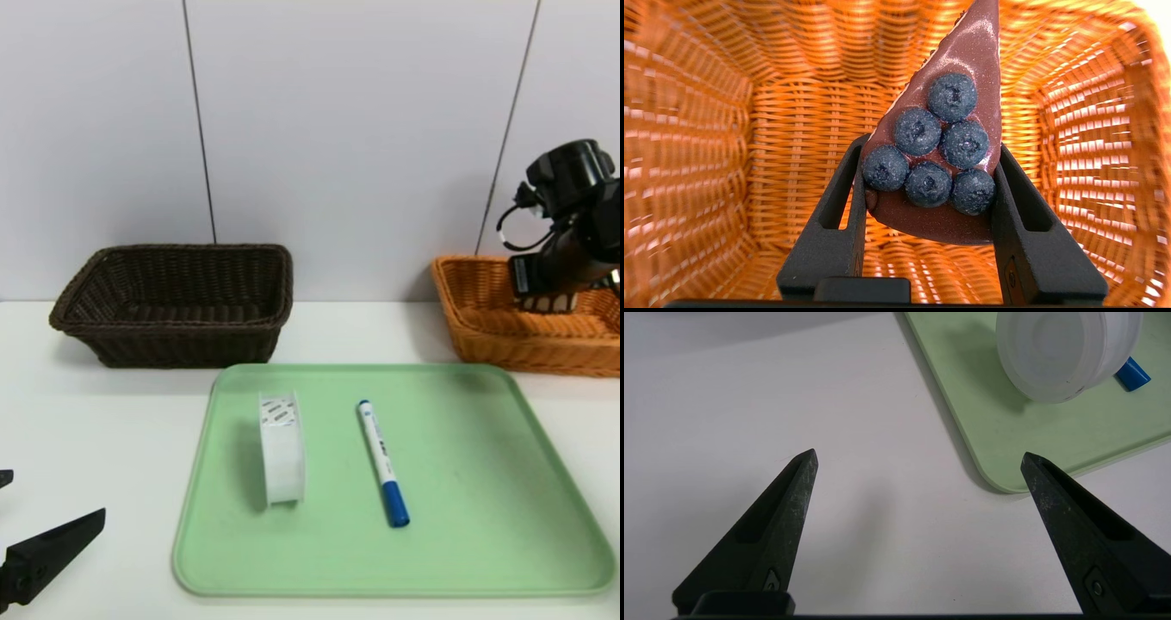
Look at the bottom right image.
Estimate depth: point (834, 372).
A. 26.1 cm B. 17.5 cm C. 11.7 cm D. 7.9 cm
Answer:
A.
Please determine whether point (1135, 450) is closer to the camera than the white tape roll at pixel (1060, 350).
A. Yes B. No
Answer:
B.
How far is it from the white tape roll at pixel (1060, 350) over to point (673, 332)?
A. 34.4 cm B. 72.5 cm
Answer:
A.
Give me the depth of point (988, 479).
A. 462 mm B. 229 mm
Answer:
B.
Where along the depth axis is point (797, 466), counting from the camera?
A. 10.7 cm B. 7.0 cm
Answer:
A.
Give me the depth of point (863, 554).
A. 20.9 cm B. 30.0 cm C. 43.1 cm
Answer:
A.
